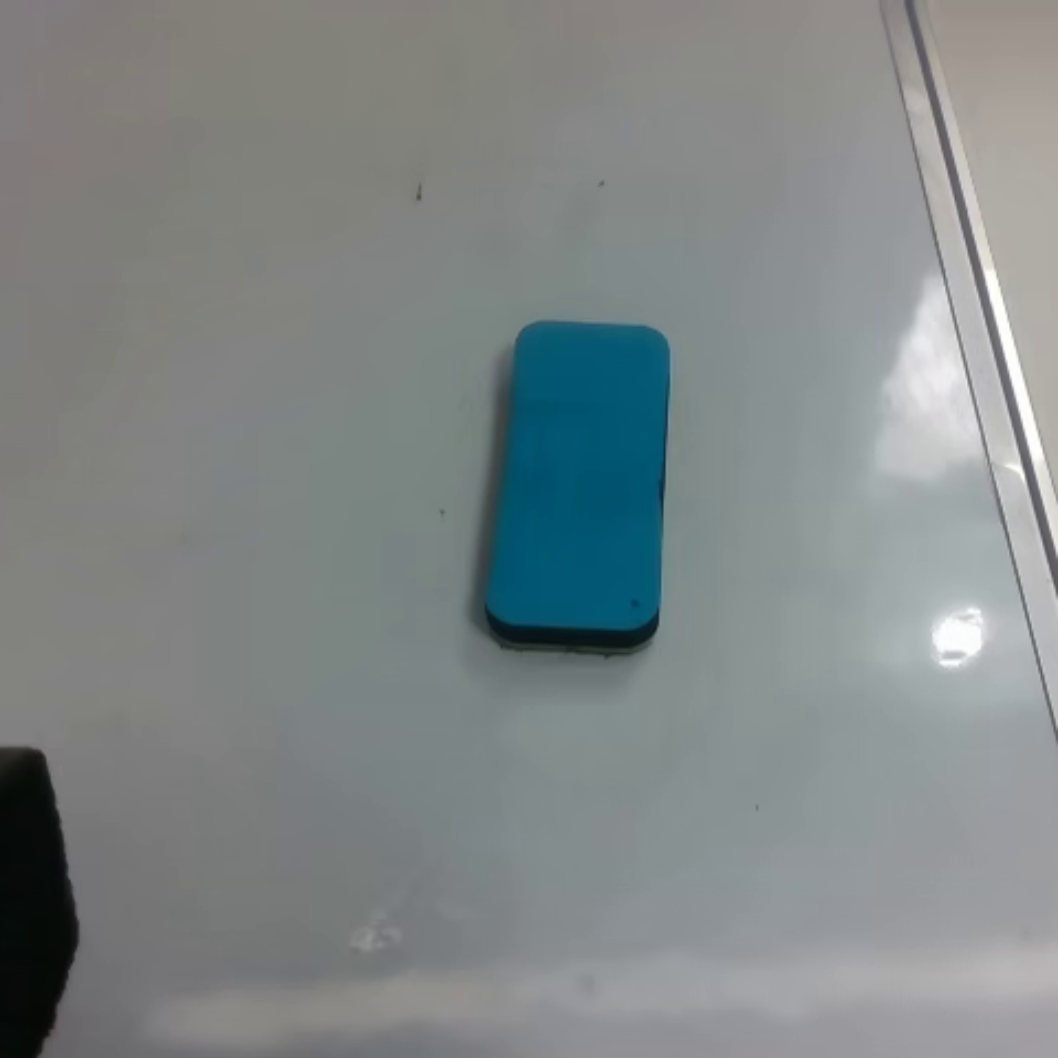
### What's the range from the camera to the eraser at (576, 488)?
About 396 millimeters from the camera.

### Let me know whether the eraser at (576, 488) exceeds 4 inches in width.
no

